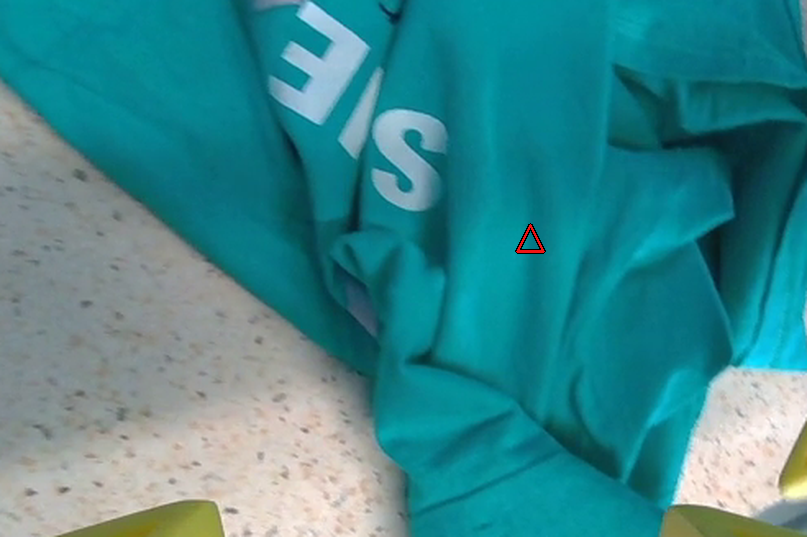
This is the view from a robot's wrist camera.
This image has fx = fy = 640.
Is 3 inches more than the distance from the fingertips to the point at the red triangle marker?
No.
